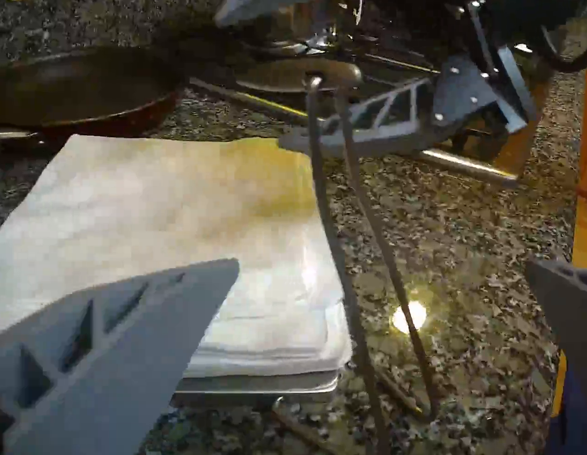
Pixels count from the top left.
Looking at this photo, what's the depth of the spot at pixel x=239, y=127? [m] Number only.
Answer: 0.464
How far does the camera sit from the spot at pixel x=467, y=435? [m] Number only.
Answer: 0.214
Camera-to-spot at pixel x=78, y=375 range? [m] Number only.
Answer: 0.073
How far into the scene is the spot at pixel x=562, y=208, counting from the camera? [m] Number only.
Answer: 0.362
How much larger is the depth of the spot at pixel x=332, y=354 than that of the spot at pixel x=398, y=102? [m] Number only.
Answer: 0.031
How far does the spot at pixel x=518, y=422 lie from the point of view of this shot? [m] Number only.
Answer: 0.217
